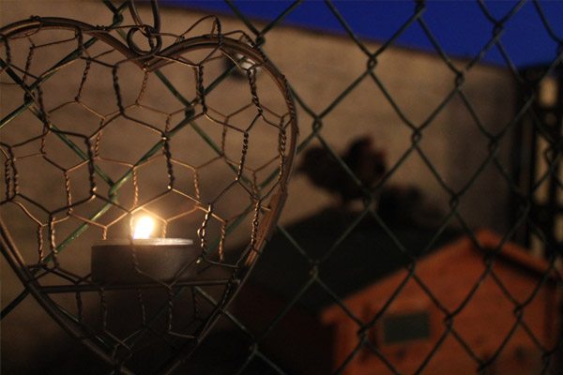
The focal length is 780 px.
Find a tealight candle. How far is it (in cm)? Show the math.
Pixel: (144, 257)
Endpoints: (92, 261), (198, 254)
Size in pixels = √((198 - 92)² + (261 - 254)²) = 106 px
True size ≈ 3.9 cm
Depth = focal length · true size / size in pixels = 780 · 3.9 / 106 = 28.7 cm
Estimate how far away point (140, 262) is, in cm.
28.6
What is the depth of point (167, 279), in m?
0.29
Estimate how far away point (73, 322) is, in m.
0.29
